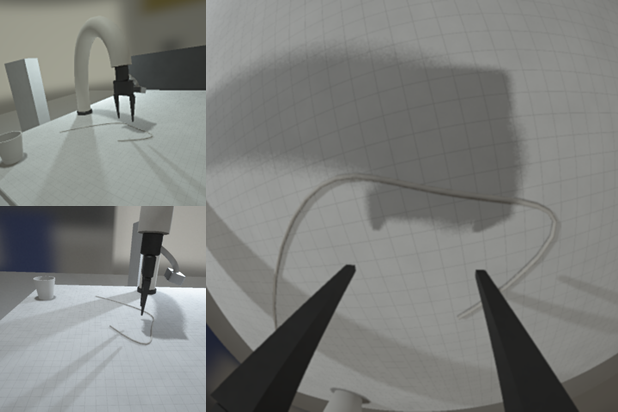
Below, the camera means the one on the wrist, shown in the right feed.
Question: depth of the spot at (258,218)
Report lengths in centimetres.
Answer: 16.0

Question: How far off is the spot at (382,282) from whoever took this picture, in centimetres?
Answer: 16.2

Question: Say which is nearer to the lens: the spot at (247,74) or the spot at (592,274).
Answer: spot at (247,74)

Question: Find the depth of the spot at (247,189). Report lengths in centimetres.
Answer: 15.3

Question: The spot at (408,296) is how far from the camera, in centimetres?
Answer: 16.4

